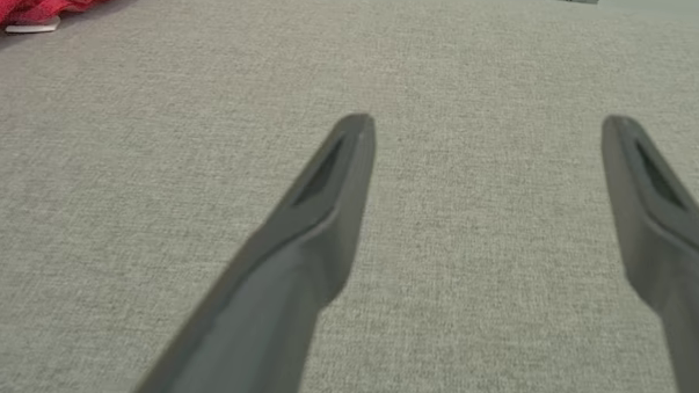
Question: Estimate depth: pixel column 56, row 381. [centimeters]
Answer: Around 20.9 cm

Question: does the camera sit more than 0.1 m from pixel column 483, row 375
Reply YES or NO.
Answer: YES

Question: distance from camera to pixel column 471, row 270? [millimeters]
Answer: Around 223 mm

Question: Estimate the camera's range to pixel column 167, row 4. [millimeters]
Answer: Around 400 mm

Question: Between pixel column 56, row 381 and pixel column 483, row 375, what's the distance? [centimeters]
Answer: Around 13.6 cm

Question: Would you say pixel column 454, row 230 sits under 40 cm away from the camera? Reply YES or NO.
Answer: YES

